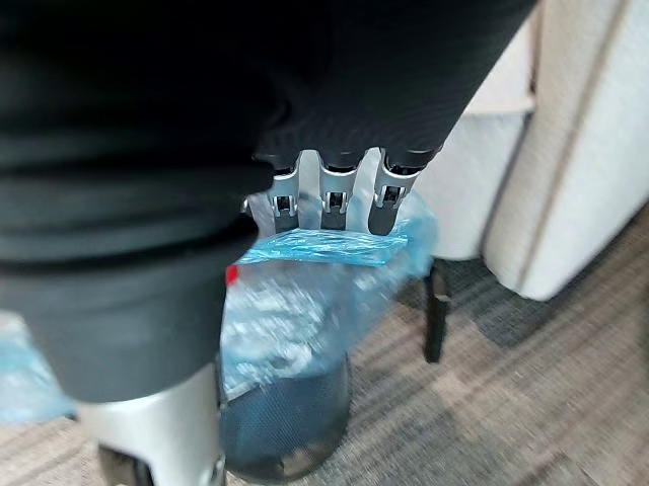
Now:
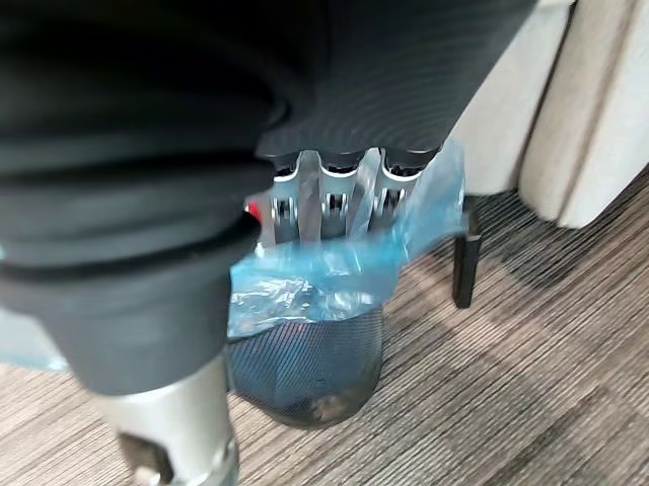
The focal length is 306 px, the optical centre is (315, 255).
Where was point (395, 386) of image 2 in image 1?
[360, 441]
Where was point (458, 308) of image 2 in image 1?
[427, 361]
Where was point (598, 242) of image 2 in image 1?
[562, 303]
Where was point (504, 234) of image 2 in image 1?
[475, 288]
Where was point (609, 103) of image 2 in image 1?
[560, 201]
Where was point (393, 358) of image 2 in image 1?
[360, 411]
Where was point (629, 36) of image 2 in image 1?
[579, 147]
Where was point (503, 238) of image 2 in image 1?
[474, 292]
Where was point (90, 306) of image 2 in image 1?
moved
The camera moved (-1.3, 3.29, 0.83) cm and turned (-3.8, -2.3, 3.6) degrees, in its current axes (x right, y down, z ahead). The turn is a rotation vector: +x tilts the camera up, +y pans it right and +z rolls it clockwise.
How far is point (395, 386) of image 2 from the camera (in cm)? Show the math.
Match in image 1: (360, 441)
Lens distortion: small
Without the rotation = (360, 441) rotated by (3.8, 2.3, -3.6) degrees = (381, 412)
Shift in y = 412 − 386 = 26 px
Pixels from centre = 412 − 255 = 157 px
Depth = (focal length × move down − pixels from centre × move ahead) / shift = (306 × 3.29 − 157 × 0.83) / 26 = (1006.74 − 130.31) / 26 = 876.43 / 26 = 33.7 cm
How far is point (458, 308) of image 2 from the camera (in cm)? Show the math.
Match in image 1: (427, 361)
Lens distortion: small
Without the rotation = (427, 361) rotated by (3.8, 2.3, -3.6) degrees = (445, 333)
Shift in y = 333 − 308 = 25 px
Pixels from centre = 333 − 255 = 78 px
Depth = (focal length × move down − pixels from centre × move ahead) / shift = (306 × 3.29 − 78 × 0.83) / 25 = (1006.74 − 64.74) / 25 = 942 / 25 = 37.7 cm
